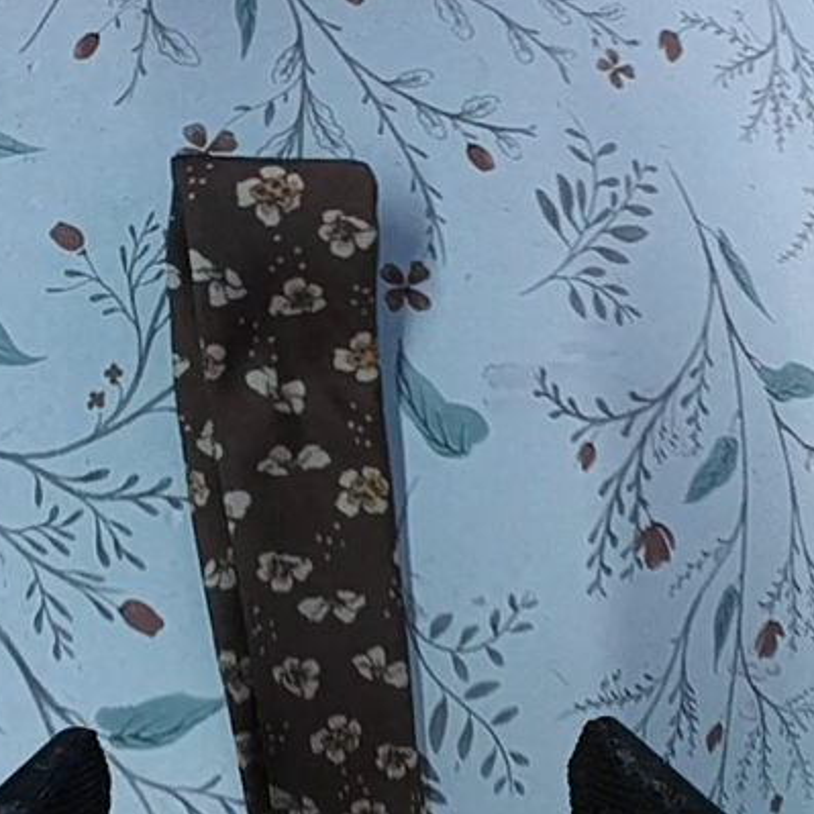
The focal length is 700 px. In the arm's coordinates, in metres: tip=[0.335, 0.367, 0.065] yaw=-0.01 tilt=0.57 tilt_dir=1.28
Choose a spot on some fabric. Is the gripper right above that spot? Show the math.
Fabric: at (272, 243)
Going straight down, the gripper lands at: (305, 682)
Gap right in the picture ~ -0.007 m
Gap up in the picture ~ 0.083 m
Picture right, in the arm's axes = (cos(yaw), sin(yaw)) = (cos(-0.01), sin(-0.01)) = (1.000, -0.010)
Picture up, in the arm's axes = (-sin(yaw), cos(yaw)) = (0.010, 1.000)
Move = gap right * picture right + gap up * picture up = -0.007 * (1.000, -0.010) + 0.083 * (0.010, 1.000) = (-0.006, 0.083) m
Target = tip + move = (0.335, 0.367) + (-0.006, 0.083) = (0.329, 0.450) m
Distance to move = sqrt((-0.006)**2 + 0.083**2) = 0.083 m
Lined up (within 0.02 m)? 0.083 >= 0.02, so no
